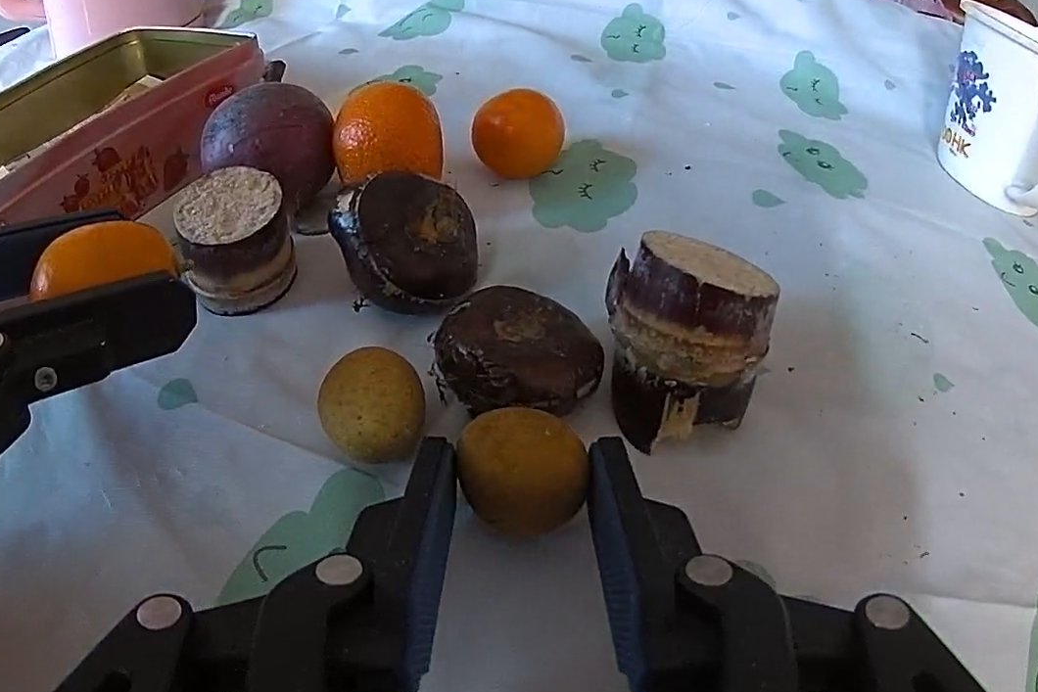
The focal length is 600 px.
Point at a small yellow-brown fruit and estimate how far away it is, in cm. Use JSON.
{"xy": [370, 392], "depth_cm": 12.7}
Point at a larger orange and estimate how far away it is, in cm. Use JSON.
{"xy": [93, 255], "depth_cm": 10.7}
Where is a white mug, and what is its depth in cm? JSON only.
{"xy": [1007, 105], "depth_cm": 21.3}
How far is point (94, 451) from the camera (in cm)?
12.9
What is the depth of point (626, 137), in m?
0.259
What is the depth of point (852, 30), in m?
0.326
